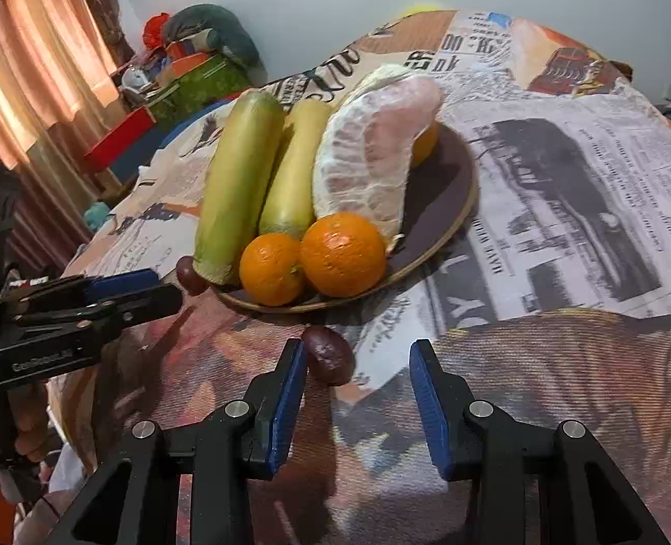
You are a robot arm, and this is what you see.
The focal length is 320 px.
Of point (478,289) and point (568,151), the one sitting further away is point (568,151).
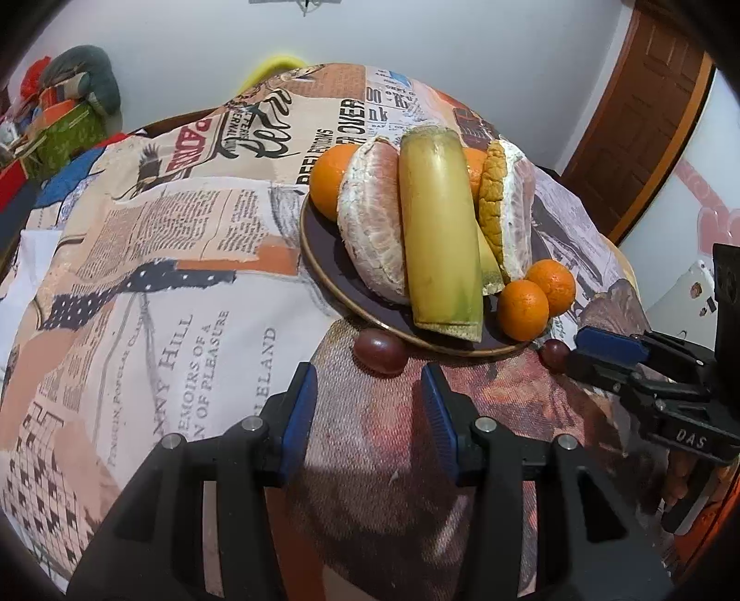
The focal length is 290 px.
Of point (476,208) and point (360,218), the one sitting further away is point (476,208).
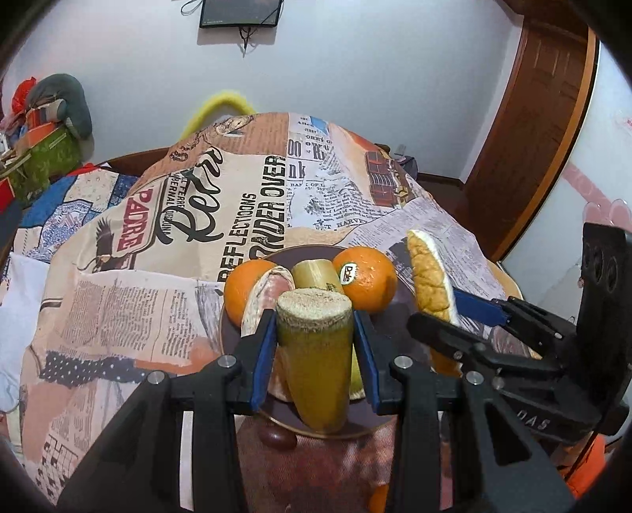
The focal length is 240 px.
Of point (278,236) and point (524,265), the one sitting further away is point (524,265).
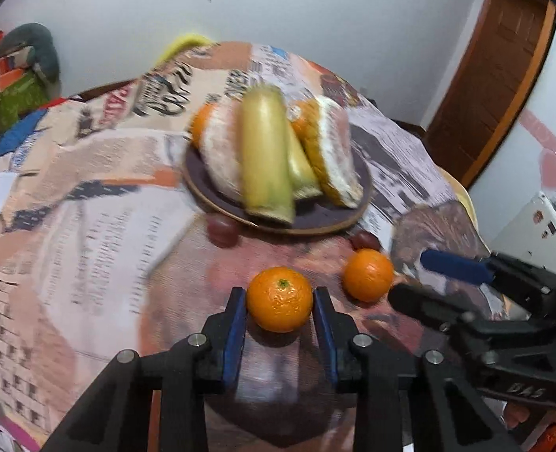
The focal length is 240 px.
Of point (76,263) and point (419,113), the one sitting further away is point (419,113).
